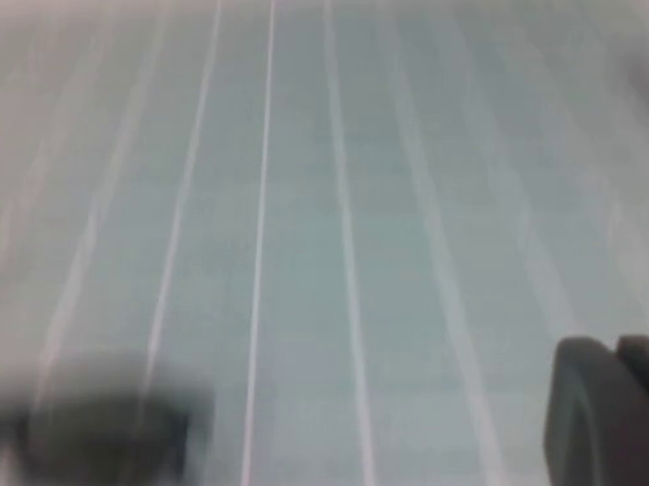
Work out which of point (x=143, y=101) and point (x=591, y=226) is closer to the camera. Point (x=591, y=226) is nearer.
Less than 470 millimeters from the camera: is that where point (x=17, y=410) is? (yes/no) yes
Check whether point (x=190, y=48) lies at a greater depth than point (x=171, y=346). (yes/no) yes
Tell me the distance from the viewpoint to point (x=190, y=395). 325 millimeters from the camera.
For this image, determine the depth of point (x=99, y=359). I'd estimate 342 millimeters.
Now find how far point (x=17, y=410) is from point (x=591, y=226). They're about 290 millimeters apart.
How far is point (x=171, y=346) away from point (x=190, y=395)? About 31 millimeters.
how far is point (x=99, y=359) from point (x=143, y=101) in real life The distance is about 242 millimeters.
